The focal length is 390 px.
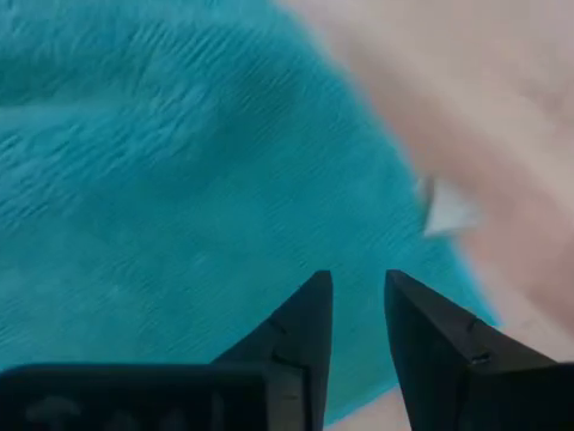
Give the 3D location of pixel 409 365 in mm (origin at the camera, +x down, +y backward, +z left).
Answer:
(33, -82, -27)

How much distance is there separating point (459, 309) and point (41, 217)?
14.0cm

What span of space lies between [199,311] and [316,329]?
8.8cm

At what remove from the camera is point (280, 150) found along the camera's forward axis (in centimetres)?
14.3

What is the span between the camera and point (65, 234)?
144mm

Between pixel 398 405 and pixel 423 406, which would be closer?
pixel 423 406

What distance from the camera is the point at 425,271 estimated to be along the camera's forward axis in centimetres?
14.8

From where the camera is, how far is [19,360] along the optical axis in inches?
5.87

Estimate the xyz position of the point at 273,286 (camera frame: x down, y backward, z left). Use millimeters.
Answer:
(27, -148, 5)

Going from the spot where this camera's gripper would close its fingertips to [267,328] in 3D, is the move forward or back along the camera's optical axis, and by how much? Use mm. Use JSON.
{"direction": "back", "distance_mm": 37}

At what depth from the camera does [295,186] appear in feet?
0.474

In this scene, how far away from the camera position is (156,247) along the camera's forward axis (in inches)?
5.70

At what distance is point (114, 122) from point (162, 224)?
39 mm

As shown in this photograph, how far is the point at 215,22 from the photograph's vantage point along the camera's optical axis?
0.453ft

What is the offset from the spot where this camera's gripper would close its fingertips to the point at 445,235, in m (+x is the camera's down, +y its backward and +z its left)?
(-0.011, -0.040, -0.042)

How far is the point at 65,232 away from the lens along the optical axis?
144 mm

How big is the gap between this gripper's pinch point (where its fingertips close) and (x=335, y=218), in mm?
42

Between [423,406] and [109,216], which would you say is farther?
[109,216]

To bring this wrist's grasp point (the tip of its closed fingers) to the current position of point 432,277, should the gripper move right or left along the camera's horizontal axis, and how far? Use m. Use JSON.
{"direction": "right", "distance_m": 0.037}

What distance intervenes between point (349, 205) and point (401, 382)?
7.1 cm

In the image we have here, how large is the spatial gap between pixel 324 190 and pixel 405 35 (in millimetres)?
65

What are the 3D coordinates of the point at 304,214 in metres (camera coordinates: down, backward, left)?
(0.000, -0.145, -0.007)

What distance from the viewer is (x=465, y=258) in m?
0.149

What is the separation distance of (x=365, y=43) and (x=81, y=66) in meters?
0.099

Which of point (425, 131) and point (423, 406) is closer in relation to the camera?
point (423, 406)
